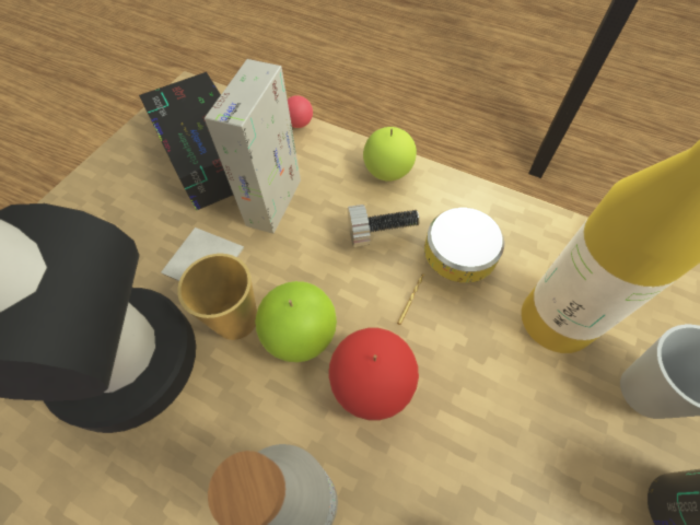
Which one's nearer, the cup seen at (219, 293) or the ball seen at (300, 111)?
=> The cup is nearer the lens.
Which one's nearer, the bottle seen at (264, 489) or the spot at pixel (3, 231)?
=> The bottle seen at (264, 489) is nearer the lens.
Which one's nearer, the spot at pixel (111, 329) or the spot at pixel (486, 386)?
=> The spot at pixel (111, 329) is nearer the lens.
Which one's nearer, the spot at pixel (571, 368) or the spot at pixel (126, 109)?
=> The spot at pixel (571, 368) is nearer the lens.
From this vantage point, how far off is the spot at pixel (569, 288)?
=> Approximately 14.4 inches.
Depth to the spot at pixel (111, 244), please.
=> 13.1 inches from the camera.
